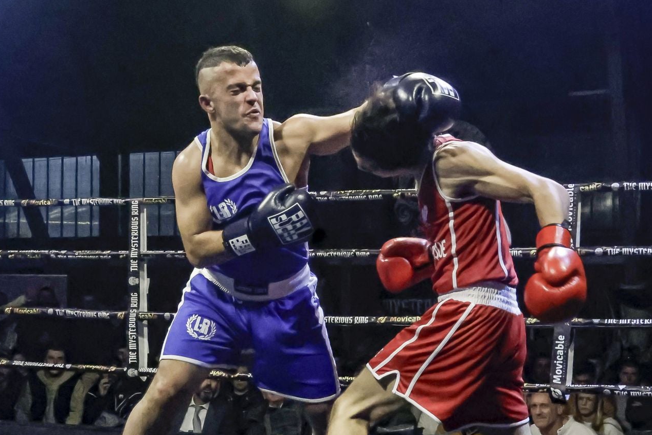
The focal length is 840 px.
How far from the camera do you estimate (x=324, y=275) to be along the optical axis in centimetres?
745

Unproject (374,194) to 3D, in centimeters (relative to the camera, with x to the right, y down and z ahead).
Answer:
(17, -8, 303)

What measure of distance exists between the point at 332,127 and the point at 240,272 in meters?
0.42

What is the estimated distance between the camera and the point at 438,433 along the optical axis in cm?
389

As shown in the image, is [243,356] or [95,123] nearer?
[243,356]

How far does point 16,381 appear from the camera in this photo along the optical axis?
488cm

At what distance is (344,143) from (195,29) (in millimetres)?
5963

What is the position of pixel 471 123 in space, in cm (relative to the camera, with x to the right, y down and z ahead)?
(134, -86, 771)

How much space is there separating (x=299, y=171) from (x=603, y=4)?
5140 millimetres

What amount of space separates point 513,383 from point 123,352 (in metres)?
3.63

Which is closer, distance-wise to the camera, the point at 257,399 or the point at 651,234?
the point at 257,399

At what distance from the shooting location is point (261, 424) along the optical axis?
427cm

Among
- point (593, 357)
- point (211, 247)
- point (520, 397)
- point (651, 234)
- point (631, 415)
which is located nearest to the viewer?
point (520, 397)

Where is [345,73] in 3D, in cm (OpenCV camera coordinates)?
(17, -129, 751)

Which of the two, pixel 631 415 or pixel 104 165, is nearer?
pixel 631 415

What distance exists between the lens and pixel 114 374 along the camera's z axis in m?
4.59

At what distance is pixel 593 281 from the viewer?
725 centimetres

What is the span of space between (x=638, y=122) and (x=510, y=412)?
19.3ft

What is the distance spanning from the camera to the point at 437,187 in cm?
164

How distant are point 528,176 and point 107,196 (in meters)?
7.63

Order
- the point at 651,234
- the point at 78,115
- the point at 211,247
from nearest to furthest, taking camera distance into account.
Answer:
the point at 211,247, the point at 651,234, the point at 78,115

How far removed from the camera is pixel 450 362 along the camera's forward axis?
1581 millimetres

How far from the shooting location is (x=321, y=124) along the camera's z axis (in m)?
2.07
